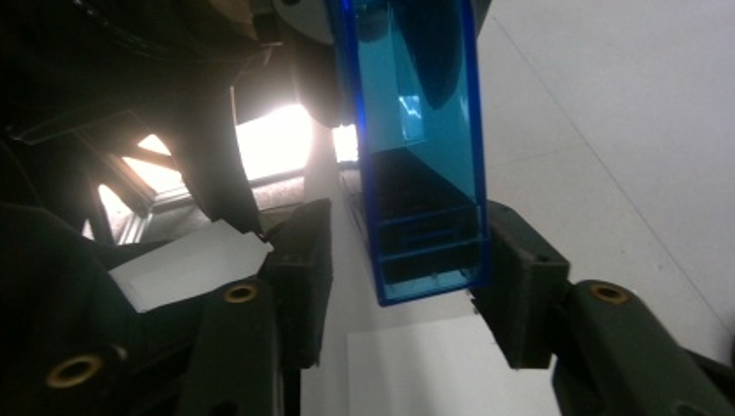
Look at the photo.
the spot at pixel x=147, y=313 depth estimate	247 millimetres.
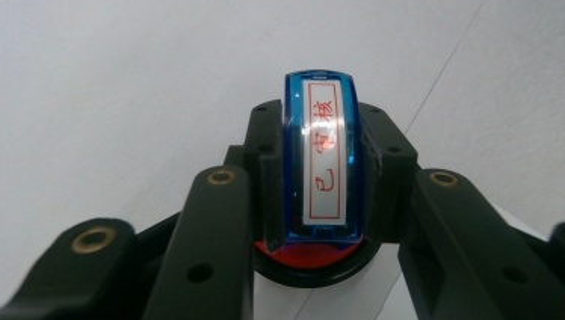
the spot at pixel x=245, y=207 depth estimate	70 millimetres.
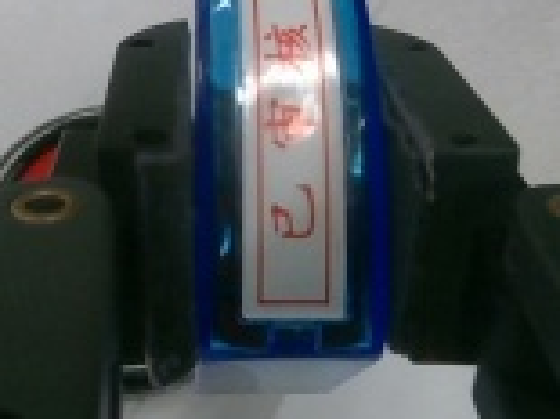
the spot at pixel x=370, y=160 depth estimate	97 millimetres.
